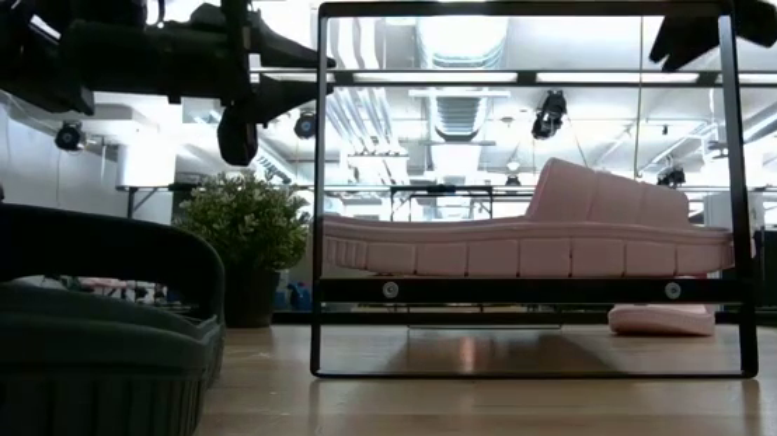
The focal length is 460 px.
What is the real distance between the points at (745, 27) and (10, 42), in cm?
62.0
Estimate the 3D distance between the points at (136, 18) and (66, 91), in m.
0.098
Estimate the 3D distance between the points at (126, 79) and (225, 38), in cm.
8.5
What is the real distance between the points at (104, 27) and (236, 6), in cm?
10.8
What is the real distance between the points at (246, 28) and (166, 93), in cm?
8.8
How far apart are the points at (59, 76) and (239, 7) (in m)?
0.149
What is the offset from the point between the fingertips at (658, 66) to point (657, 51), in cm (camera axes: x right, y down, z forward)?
-0.8, -0.9, -1.6
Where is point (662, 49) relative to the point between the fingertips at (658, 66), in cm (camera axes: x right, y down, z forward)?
-0.5, -0.8, -2.1
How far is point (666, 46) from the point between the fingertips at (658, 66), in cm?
2.6
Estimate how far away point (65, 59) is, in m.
0.354
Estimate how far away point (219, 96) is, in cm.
40.9
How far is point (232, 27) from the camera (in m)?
0.393
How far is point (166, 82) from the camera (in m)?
0.387
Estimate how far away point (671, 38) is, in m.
0.427
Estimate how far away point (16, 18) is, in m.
0.350
